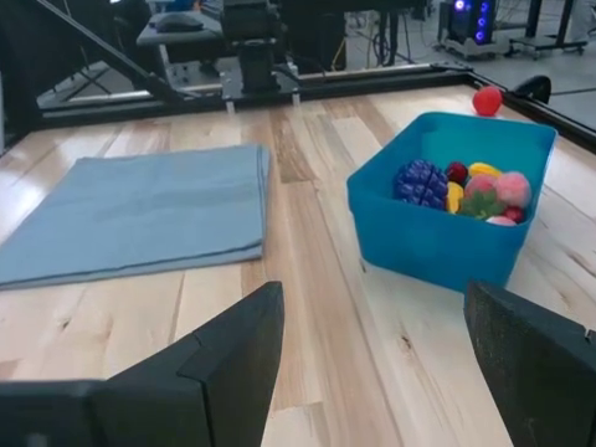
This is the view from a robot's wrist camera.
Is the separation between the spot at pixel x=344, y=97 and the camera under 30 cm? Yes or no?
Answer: No.
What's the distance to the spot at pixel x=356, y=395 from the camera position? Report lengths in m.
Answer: 0.222 m.
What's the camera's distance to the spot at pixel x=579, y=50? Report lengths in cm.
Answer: 401.6 cm.
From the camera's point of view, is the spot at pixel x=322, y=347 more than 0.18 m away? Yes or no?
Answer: Yes.
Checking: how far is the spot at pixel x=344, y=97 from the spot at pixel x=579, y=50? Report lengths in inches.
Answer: 186.4 in.
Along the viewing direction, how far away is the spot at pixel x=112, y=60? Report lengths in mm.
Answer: 621 mm.
